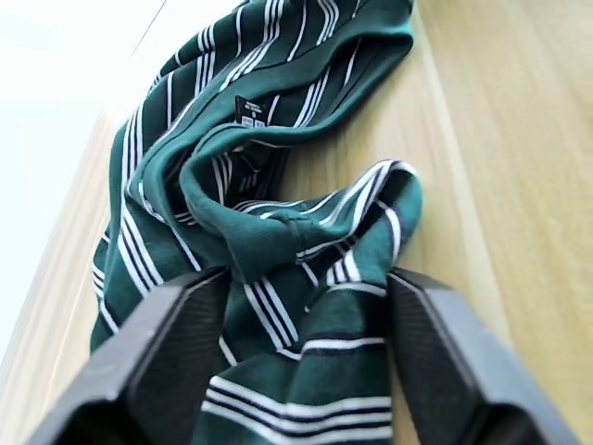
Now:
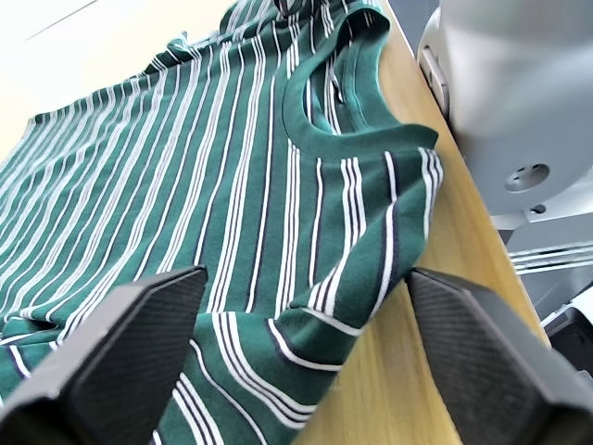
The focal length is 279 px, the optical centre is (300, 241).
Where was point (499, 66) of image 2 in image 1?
out of view
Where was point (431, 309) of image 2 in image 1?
on the gripper
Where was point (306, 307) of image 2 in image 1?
moved
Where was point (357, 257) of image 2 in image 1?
moved
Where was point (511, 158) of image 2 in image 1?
out of view
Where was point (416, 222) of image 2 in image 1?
moved
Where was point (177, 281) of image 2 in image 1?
on the gripper
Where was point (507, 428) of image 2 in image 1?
on the gripper
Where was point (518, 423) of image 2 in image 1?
on the gripper
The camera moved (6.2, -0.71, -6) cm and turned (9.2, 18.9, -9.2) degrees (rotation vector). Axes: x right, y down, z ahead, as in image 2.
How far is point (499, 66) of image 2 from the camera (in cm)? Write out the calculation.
Same point in image 1: out of view, so can't triangulate
Depth by eye ≈ 12.8 cm
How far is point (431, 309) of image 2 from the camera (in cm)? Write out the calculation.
Same point in image 1: it moves with the camera, so can't triangulate
Depth by eye ≈ 8.0 cm
